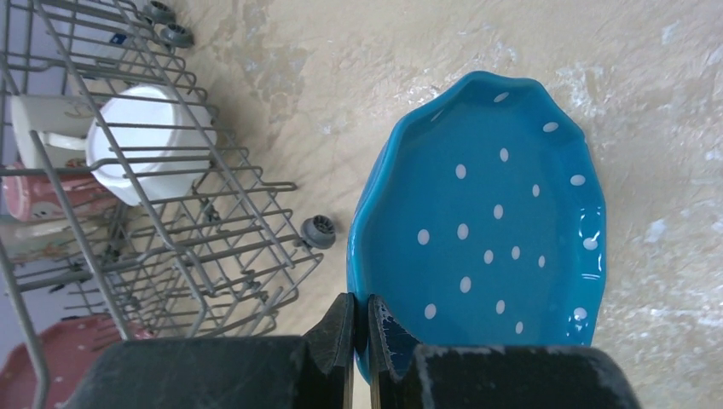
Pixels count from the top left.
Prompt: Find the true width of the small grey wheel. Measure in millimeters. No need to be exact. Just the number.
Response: 34

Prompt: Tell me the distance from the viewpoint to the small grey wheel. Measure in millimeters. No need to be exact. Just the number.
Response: 349

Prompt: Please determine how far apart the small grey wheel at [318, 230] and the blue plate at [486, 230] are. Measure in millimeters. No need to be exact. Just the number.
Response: 192

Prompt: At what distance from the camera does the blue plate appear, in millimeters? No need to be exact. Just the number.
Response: 190

